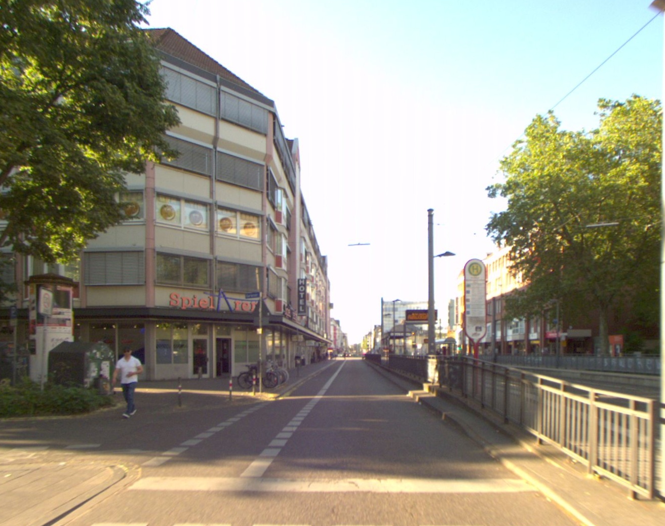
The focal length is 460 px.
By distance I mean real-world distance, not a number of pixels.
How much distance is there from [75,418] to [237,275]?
52.9ft

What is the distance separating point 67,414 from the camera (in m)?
10.4

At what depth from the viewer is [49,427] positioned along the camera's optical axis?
9.55m

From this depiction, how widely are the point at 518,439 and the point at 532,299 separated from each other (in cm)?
3680

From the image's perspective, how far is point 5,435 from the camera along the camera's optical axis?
28.4 ft

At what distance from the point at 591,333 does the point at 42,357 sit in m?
50.5

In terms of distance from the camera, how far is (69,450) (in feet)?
24.1

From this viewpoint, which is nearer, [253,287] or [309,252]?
[253,287]

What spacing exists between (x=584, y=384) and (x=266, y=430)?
1508 centimetres

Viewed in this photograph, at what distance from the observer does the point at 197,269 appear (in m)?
26.7

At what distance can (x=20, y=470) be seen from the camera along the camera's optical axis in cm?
598

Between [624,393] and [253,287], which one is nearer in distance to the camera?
[624,393]

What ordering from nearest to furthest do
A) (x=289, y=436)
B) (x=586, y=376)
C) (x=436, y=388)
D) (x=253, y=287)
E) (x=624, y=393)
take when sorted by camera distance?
1. (x=289, y=436)
2. (x=436, y=388)
3. (x=624, y=393)
4. (x=586, y=376)
5. (x=253, y=287)

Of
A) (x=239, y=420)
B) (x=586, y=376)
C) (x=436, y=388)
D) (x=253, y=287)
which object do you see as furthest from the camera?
(x=253, y=287)

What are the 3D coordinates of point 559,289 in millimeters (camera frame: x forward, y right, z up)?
(39598, 19202, -2320)

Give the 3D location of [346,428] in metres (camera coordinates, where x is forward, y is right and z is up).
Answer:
(9.04, 0.29, -3.38)

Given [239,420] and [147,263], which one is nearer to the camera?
[239,420]

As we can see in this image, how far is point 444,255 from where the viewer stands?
55.5 ft

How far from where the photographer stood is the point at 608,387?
16701mm

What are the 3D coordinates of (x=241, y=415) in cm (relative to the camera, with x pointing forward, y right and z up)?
(1145, -239, -393)

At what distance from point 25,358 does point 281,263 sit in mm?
17534

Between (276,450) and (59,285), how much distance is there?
489 inches

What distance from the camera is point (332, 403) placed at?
42.7 feet
